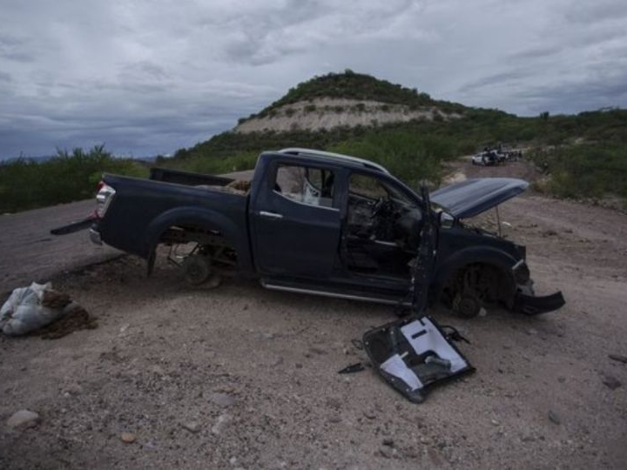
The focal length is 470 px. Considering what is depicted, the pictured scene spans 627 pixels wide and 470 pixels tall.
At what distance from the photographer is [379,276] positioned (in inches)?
203

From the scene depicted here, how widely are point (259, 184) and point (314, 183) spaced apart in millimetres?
657

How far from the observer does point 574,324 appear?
5.68 meters

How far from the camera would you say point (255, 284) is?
19.4 feet

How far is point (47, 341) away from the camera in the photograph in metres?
4.43

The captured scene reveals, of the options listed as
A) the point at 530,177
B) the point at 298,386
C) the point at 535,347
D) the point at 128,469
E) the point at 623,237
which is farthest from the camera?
the point at 530,177

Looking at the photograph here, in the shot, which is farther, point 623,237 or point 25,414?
point 623,237

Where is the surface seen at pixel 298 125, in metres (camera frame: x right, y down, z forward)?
(-1.96, -14.40, 62.25)

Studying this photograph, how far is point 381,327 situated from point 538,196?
617 inches

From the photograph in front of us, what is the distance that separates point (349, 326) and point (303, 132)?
5532cm

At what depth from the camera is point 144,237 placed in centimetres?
528

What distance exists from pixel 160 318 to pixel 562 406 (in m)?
3.85

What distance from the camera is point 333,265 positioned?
5062mm

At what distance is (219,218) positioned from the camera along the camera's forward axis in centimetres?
516

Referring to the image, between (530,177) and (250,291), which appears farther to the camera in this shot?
(530,177)

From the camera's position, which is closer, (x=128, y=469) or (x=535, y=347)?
(x=128, y=469)

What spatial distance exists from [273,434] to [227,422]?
0.36 m

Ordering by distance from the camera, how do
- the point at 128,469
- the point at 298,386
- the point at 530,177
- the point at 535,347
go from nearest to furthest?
1. the point at 128,469
2. the point at 298,386
3. the point at 535,347
4. the point at 530,177

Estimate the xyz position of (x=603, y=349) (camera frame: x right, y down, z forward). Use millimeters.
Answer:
(3207, 1268, 5062)

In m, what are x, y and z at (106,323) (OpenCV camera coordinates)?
(-2.08, 0.89, 4.87)

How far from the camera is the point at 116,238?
5.32 metres

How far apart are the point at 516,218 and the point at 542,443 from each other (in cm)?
1062

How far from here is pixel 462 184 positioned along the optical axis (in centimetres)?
613
